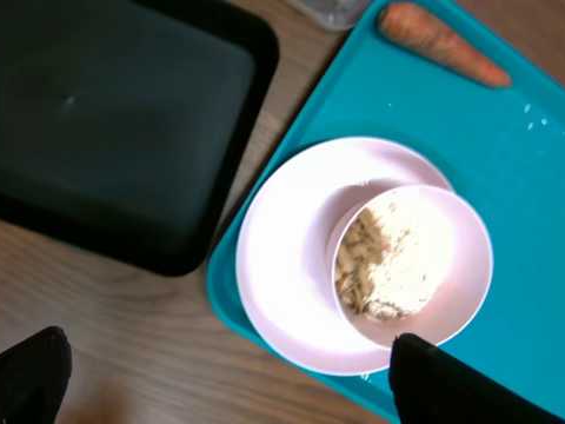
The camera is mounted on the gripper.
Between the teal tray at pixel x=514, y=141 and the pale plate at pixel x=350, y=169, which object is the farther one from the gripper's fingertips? the teal tray
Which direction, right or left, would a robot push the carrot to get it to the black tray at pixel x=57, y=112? left
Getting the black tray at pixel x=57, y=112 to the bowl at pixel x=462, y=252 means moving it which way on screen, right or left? right
